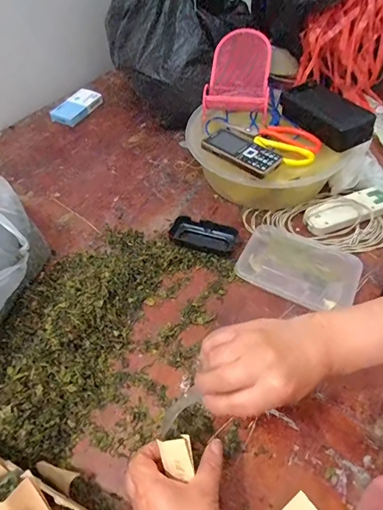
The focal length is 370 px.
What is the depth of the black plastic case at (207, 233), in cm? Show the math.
Opposite edges: (170, 226), (236, 243)
True size ≈ 11.3 cm
Apparent size = √((236 − 170)² + (243 − 226)²) = 68 px
Depth = focal length × true size ÷ apparent size = 370 × 11.3 ÷ 68 = 61.5 cm
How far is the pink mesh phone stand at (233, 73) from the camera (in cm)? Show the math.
Opposite edges: (239, 28), (239, 111)
True size ≈ 14.9 cm
Apparent size = 111 − 28 = 83 px
Depth = focal length × true size ÷ apparent size = 370 × 14.9 ÷ 83 = 66.4 cm
